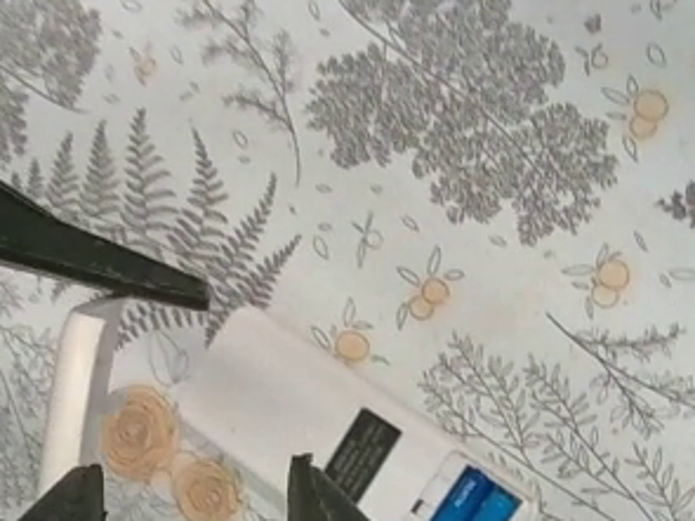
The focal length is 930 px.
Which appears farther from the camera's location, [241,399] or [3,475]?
[3,475]

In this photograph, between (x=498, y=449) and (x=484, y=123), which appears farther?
(x=484, y=123)

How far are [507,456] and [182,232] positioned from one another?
158 millimetres

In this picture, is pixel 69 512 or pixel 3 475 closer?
pixel 69 512

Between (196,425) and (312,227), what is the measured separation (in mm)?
90

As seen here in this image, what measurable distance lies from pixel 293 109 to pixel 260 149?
0.021m

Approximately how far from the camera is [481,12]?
14.55 inches

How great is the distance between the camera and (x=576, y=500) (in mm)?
321

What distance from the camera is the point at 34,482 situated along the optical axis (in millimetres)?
382

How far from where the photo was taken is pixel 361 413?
331 mm

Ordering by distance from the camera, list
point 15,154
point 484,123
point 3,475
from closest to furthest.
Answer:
point 484,123 < point 3,475 < point 15,154

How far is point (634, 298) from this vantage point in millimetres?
331

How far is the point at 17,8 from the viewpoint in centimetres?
43.7

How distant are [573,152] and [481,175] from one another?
0.032 meters

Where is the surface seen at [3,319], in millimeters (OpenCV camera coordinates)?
(-156, 26, 403)

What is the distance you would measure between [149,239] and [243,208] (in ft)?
0.145

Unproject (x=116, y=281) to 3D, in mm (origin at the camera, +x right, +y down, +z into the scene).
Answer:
(-43, 4, 170)

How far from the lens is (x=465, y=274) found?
34.9 cm

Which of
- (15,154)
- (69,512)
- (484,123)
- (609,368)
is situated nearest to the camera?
(69,512)

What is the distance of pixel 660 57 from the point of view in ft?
1.139

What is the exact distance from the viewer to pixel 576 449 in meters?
0.325

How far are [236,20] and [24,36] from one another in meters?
0.110

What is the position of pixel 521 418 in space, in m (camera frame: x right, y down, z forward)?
(0.060, 0.056, 0.332)
